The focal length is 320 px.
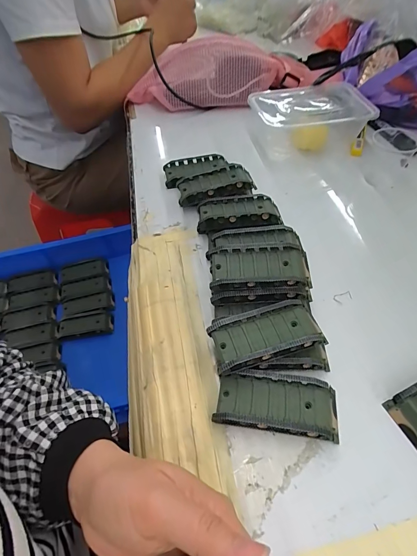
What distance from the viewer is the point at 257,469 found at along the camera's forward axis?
0.803 feet

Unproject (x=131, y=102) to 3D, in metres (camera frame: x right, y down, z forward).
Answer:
(-0.146, -0.333, 0.614)

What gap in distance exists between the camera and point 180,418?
26.2 cm

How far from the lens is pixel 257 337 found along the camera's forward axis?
11.12 inches

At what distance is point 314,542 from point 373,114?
50.5 centimetres

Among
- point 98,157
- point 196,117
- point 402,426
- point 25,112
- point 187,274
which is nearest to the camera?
point 402,426

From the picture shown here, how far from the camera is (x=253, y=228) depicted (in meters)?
0.364

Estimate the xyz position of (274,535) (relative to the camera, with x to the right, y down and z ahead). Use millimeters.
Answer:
(45, 175, 220)

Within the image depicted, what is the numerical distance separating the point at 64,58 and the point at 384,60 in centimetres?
51.3

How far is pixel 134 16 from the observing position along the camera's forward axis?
2.640 feet

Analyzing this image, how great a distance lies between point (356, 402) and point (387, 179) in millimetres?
329

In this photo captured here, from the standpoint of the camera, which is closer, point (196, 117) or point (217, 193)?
point (217, 193)

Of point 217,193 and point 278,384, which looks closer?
point 278,384

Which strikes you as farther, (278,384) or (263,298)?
(263,298)

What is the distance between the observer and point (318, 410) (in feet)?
0.843

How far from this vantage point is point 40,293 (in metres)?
0.651

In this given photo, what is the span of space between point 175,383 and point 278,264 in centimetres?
14.6

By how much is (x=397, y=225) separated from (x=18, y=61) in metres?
0.654

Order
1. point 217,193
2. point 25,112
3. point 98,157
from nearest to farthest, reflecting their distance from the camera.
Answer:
point 217,193 → point 25,112 → point 98,157

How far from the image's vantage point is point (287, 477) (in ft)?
0.790

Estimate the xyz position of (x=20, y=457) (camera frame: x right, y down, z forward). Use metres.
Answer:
(-0.129, 0.123, 0.223)

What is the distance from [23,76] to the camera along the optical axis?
1.893ft

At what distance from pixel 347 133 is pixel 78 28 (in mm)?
480
